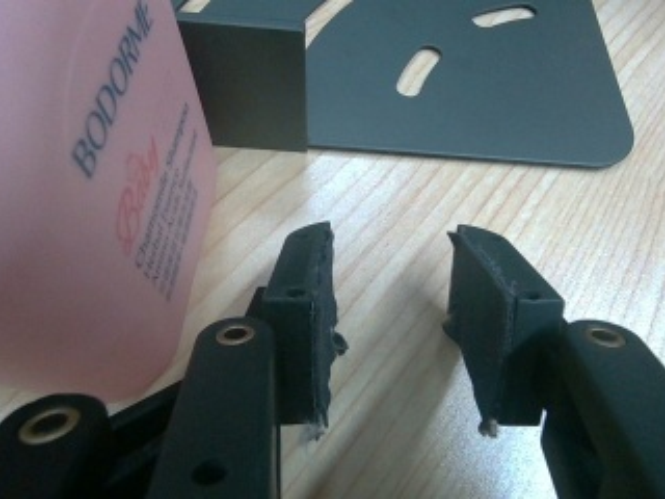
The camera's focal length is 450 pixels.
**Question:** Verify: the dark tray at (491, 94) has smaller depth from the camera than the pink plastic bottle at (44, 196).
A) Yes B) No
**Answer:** B

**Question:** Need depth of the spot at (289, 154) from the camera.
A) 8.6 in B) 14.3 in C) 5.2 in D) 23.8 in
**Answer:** C

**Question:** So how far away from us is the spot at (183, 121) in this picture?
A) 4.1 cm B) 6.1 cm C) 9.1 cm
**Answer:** C

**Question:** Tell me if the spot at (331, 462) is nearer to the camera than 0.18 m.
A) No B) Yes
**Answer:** B

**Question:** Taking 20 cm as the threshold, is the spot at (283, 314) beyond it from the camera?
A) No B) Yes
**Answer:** A

